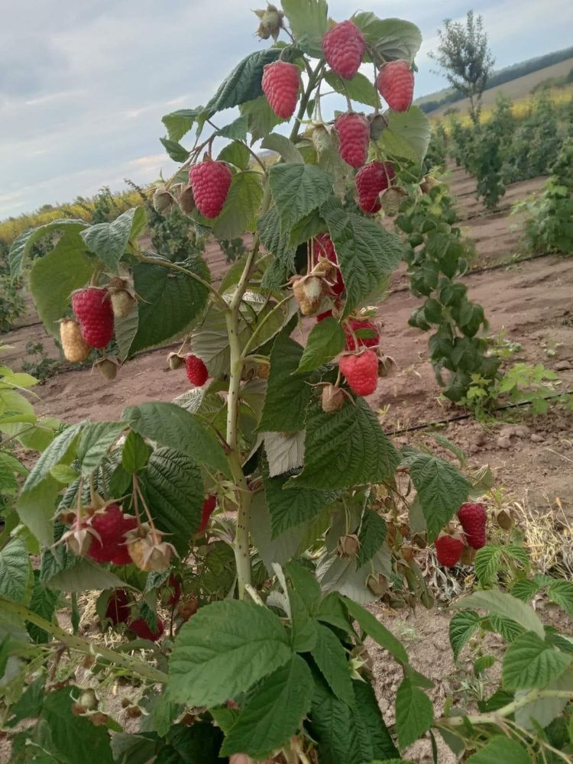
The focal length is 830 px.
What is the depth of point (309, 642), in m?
0.36
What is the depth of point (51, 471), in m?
0.38
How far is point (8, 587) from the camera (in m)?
0.42
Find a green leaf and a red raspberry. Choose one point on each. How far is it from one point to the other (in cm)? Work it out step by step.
Green leaf: pixel (225, 652), depth ≈ 34.9 cm
Red raspberry: pixel (94, 315), depth ≈ 41.3 cm
Difference across the image ≈ 16.2 cm
Depth difference = 41.3 - 34.9 = 6.4 cm
Straight-line distance = √(difference across the image² + depth difference²) = √(16.2² + 6.4²) = 17.4 cm
